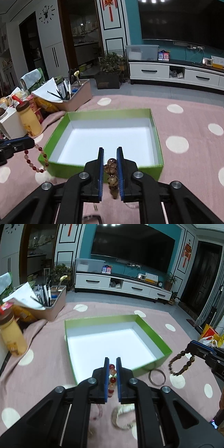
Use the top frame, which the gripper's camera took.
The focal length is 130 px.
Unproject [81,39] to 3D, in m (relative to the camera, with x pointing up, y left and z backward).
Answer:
(2.455, 1.003, -3.580)

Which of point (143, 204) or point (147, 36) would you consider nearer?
point (143, 204)

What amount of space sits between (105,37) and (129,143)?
2.121 meters

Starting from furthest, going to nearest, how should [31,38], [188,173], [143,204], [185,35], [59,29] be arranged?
[31,38] > [59,29] > [185,35] > [188,173] > [143,204]

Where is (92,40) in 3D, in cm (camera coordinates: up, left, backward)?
(241.0, 65.3, -363.8)

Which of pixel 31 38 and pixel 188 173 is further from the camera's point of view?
pixel 31 38

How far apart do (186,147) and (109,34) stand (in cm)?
215.0

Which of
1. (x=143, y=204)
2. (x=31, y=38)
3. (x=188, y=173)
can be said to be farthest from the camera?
(x=31, y=38)

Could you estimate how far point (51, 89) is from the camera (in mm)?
567

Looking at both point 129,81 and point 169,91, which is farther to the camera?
point 129,81

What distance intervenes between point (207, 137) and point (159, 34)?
1.842 metres

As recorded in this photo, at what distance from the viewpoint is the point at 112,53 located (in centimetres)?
188.6

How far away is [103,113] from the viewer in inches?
15.43

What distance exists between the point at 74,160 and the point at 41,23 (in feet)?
10.771

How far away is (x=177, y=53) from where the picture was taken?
1.659 m

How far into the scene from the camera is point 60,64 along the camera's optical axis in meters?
2.596

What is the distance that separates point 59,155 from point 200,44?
7.176ft

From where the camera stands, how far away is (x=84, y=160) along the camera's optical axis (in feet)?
1.039

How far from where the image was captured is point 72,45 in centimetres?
244.7

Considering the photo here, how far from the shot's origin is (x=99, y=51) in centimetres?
363.5

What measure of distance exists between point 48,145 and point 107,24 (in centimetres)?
218.9

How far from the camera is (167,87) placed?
68.14 inches

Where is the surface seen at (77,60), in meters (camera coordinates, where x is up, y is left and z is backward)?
(1.331, 0.888, -2.974)
